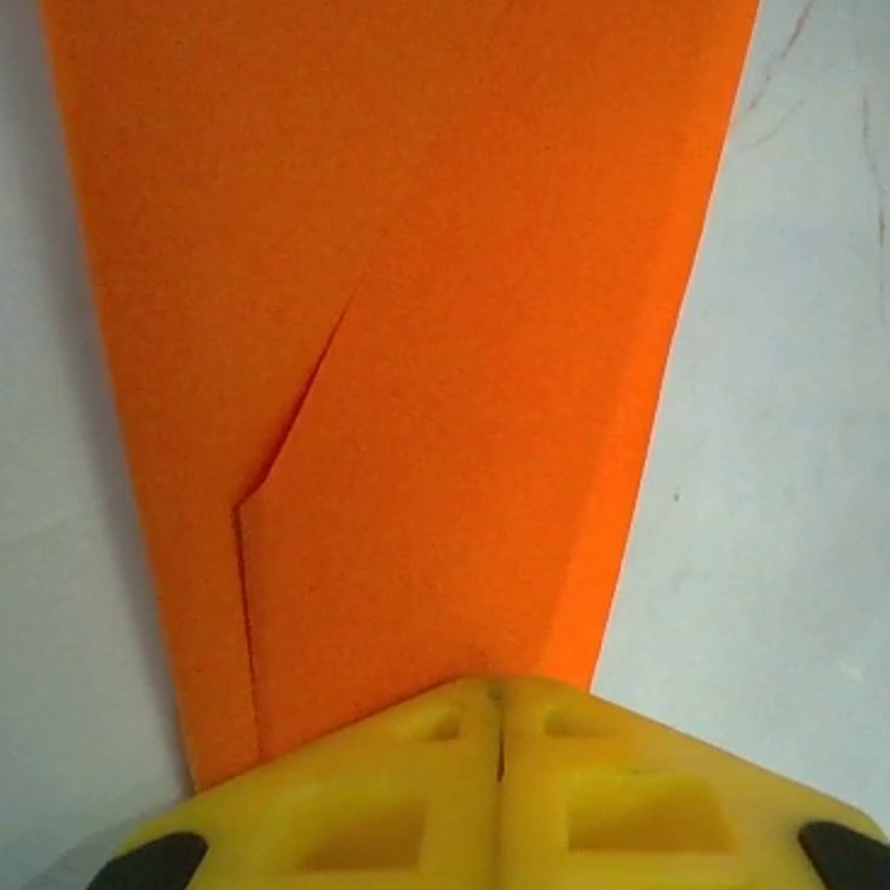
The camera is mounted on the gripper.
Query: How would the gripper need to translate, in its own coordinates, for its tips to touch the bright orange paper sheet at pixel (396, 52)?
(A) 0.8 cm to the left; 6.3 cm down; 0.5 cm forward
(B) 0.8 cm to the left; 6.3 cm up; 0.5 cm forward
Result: (B) 0.8 cm to the left; 6.3 cm up; 0.5 cm forward
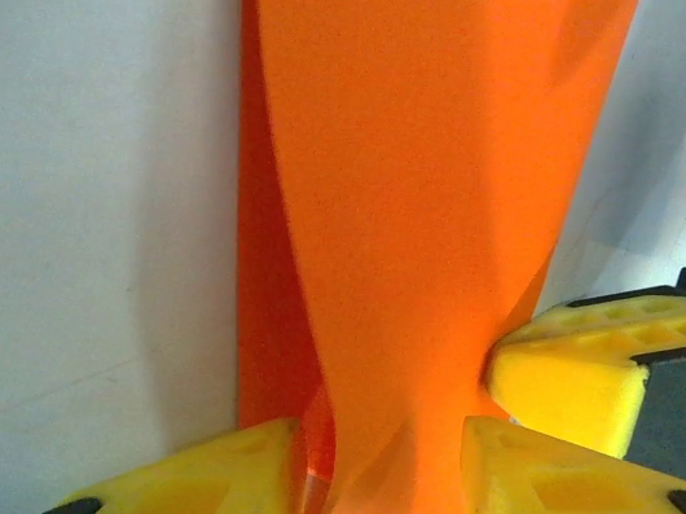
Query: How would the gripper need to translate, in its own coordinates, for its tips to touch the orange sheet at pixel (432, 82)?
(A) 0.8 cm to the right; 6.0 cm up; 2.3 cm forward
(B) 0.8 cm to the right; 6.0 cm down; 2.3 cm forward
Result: (A) 0.8 cm to the right; 6.0 cm up; 2.3 cm forward
